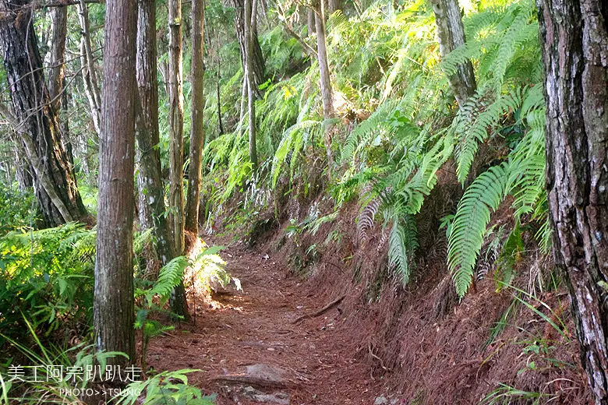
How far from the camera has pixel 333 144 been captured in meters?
6.98

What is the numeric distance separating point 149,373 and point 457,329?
2.32m

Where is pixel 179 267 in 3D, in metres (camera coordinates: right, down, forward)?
(-1.14, 0.60, 4.45)

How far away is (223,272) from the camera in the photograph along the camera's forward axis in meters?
5.68

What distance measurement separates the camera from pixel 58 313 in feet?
11.5

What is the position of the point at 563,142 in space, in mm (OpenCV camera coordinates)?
(1011, -235, 1879)

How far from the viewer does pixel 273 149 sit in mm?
9750

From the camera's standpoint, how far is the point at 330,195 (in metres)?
7.18

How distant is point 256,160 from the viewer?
986 cm

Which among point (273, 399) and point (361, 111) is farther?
point (361, 111)

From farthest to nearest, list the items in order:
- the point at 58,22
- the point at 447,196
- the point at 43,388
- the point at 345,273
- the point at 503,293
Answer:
the point at 58,22 → the point at 345,273 → the point at 447,196 → the point at 503,293 → the point at 43,388

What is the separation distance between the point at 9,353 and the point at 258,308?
308cm

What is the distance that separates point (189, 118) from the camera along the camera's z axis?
1247 cm

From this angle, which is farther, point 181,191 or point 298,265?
point 298,265

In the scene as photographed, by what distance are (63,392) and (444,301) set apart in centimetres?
275

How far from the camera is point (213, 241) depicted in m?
9.49

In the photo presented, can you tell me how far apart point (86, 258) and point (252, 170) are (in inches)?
211

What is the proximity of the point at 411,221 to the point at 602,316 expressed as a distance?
255 cm

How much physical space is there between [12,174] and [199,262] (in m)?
14.8

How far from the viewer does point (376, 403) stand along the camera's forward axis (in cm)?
375

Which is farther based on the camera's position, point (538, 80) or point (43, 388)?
point (538, 80)

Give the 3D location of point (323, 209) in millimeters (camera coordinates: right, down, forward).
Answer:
(299, 111, 7258)

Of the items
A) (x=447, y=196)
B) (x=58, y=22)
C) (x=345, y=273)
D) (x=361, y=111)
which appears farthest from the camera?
(x=58, y=22)
